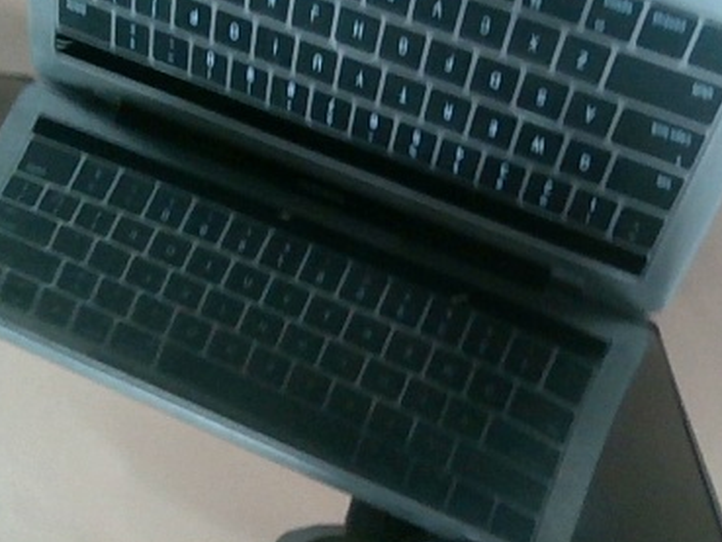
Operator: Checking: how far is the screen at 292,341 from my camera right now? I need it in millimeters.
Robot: ~194 mm
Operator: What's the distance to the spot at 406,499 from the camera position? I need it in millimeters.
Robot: ~139 mm
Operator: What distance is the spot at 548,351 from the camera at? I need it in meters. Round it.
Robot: ~0.25 m
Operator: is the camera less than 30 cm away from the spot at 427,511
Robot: yes
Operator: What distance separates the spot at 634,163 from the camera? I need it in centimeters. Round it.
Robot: ~27 cm
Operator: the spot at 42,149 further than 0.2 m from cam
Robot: yes
